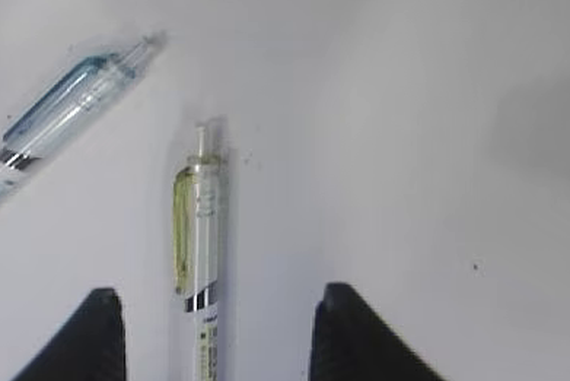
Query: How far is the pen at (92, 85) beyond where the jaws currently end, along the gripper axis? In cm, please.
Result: Ignoring sideways offset, the pen at (92, 85) is ahead of the fingertips along the tool axis by 11.9 cm.
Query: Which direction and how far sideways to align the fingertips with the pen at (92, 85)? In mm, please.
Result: The sideways correction needed to align the end effector with the pen at (92, 85) is 36 mm left.
